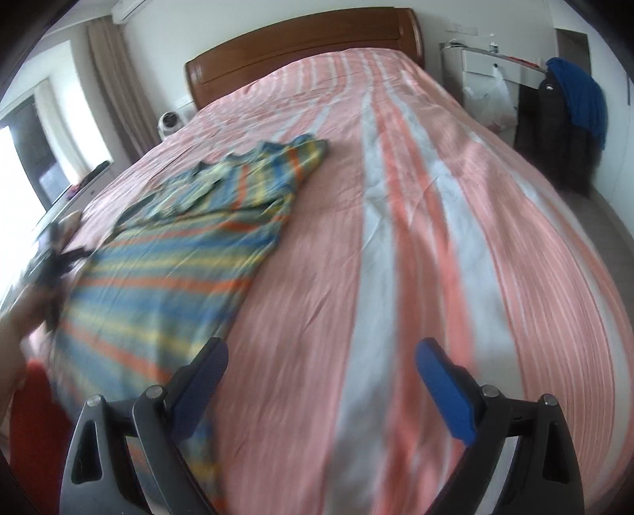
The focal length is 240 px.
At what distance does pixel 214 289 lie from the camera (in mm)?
180

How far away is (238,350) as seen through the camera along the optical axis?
0.148 m

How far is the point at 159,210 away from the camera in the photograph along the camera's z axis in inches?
12.94

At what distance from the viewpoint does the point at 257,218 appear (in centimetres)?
23.6

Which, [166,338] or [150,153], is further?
[150,153]

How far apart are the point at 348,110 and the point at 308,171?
1.061ft

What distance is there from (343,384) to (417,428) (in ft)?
0.157

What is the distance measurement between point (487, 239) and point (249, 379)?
0.658 ft

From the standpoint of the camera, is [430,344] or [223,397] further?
[223,397]

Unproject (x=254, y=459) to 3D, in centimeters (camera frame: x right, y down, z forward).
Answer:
(-3.6, 10.2, 10.0)

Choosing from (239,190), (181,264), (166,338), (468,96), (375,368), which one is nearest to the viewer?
(375,368)

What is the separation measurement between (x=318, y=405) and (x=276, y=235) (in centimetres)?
14.9

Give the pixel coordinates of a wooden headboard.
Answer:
(300, 43)

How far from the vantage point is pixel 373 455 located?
9.3 centimetres

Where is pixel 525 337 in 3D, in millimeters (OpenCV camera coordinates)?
(127, 41, 107)

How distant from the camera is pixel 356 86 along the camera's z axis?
824mm

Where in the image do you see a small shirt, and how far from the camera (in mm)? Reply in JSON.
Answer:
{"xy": [178, 253], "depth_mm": 223}

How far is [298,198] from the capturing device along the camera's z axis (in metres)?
0.256

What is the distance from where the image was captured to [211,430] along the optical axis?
11.3 cm
